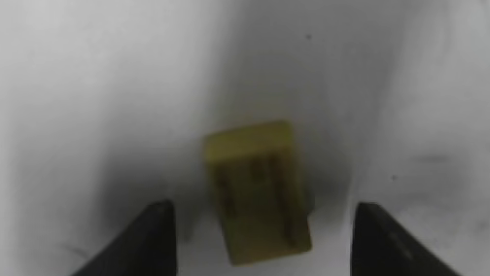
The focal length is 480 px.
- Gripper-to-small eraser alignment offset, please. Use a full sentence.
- To face the small eraser head-on, the hand should translate 0.1cm left and 1.7cm up.
